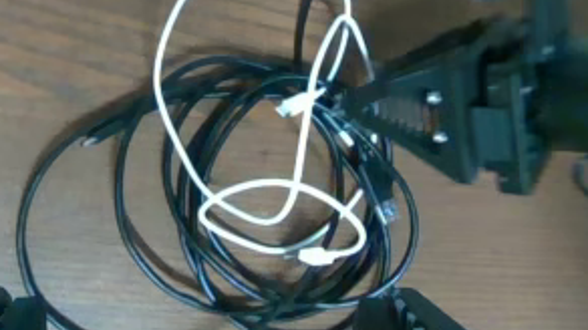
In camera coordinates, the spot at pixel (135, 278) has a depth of 14.2 in.
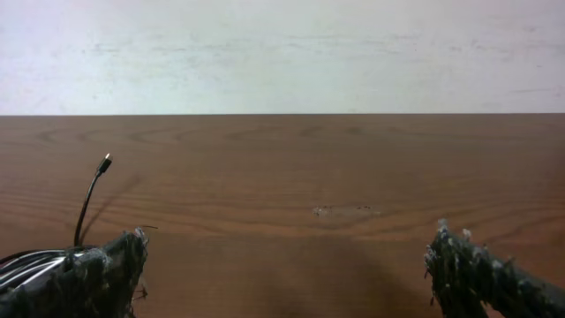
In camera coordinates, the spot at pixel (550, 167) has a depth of 16.4 in.
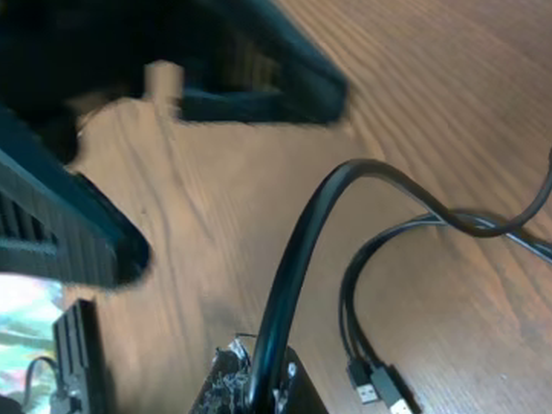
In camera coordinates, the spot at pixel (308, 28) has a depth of 23.0 in.
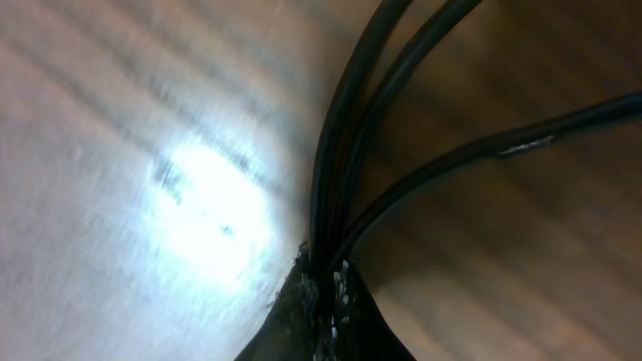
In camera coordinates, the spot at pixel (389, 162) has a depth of 3.3 in.
